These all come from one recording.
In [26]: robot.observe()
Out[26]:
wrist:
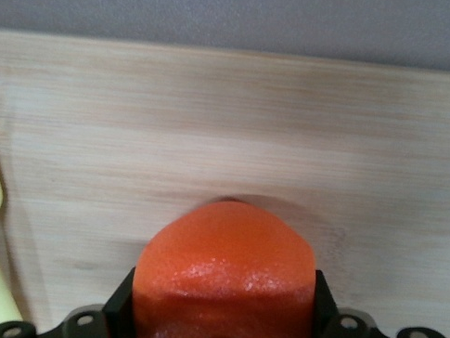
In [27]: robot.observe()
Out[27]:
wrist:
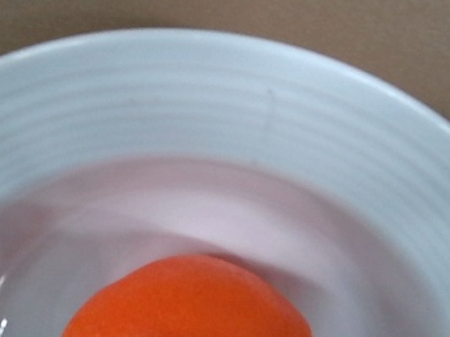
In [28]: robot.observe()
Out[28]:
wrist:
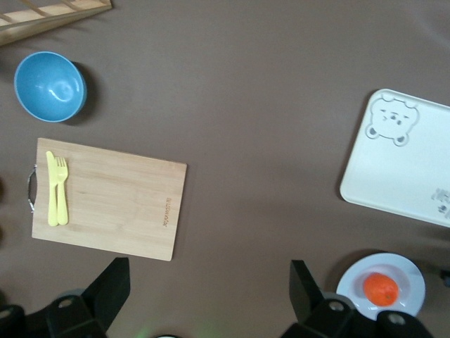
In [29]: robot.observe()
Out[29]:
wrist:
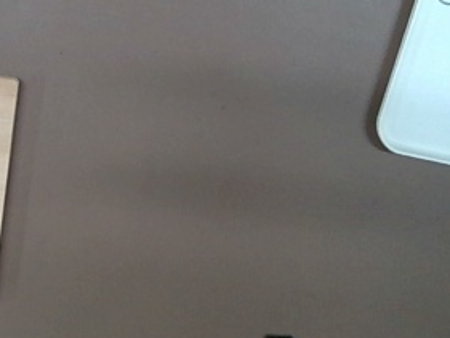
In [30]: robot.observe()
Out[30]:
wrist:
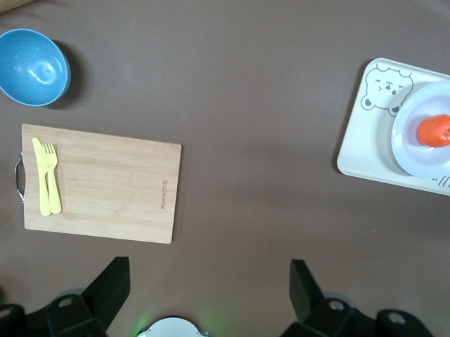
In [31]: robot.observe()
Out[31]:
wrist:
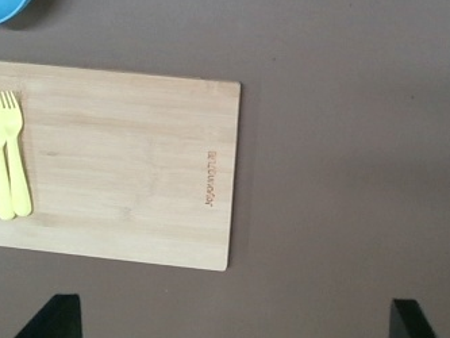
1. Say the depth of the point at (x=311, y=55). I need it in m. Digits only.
0.591
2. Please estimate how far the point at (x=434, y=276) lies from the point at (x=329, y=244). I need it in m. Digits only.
0.140
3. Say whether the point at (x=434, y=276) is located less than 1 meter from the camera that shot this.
yes
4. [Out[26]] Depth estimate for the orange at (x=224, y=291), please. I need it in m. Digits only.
0.120
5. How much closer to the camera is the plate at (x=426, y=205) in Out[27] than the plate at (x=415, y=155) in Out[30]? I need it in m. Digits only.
0.520
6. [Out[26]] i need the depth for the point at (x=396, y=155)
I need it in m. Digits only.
0.151
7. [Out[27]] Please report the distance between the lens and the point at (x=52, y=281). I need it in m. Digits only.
0.158
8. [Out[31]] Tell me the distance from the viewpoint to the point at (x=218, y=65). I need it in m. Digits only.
0.608
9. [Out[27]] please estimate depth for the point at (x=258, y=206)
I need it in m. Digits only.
0.145
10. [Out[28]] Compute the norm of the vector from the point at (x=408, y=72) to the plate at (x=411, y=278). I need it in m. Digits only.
0.497
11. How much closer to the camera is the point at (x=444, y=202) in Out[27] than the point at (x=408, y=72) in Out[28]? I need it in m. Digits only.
0.468
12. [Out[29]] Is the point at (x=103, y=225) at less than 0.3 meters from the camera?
no
